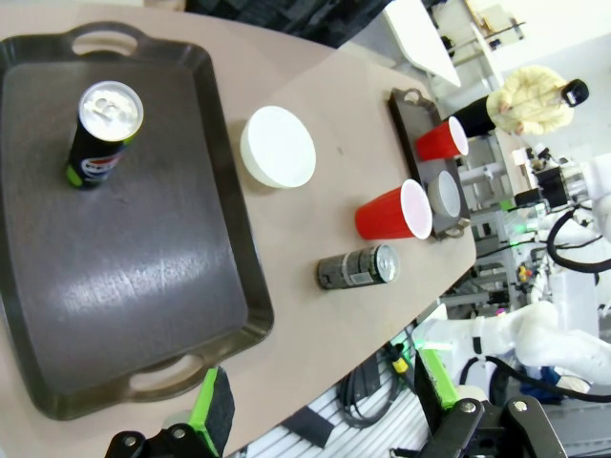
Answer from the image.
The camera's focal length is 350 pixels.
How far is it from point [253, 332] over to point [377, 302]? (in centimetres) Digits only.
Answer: 27.9
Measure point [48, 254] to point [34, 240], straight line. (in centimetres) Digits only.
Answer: 1.9
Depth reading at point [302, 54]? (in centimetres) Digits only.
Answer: 58.9
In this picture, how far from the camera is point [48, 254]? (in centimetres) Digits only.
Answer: 26.0
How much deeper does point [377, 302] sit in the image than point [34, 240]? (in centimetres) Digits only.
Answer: 34.8
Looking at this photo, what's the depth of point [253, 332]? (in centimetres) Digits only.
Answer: 39.5
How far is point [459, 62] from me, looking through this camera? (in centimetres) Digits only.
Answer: 352.7
